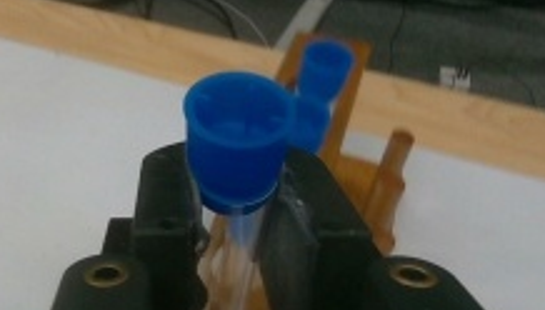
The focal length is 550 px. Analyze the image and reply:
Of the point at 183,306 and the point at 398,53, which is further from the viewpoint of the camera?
the point at 398,53

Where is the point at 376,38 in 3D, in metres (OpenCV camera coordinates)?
(0.288, -0.333, 1.641)

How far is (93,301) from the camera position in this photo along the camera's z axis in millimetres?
61

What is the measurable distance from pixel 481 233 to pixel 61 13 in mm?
373

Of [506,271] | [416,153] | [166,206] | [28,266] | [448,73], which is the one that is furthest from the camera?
[448,73]

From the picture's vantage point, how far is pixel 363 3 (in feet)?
5.856

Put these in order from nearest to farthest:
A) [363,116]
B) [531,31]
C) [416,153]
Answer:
[416,153], [363,116], [531,31]

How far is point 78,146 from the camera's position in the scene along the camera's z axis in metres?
0.315

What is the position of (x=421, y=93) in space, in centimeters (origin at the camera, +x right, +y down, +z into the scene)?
(10.5, -4.4, 42.0)

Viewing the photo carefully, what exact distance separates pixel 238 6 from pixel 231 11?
0.036m

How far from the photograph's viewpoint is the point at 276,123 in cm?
7.0

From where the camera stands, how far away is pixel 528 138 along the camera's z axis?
0.395m

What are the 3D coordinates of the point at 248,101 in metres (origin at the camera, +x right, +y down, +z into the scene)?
(-0.003, -0.007, 0.070)

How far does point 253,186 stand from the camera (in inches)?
2.76

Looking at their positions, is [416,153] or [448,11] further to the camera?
[448,11]

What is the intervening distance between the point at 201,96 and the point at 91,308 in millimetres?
29

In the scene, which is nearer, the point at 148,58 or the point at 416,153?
the point at 416,153

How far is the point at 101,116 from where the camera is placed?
336 millimetres

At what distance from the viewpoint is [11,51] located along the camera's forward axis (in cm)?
37.9

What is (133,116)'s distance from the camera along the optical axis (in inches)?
13.35

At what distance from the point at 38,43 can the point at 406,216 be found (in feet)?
1.028

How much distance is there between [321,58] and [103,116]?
0.198 m

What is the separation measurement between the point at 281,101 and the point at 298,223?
2.0 cm
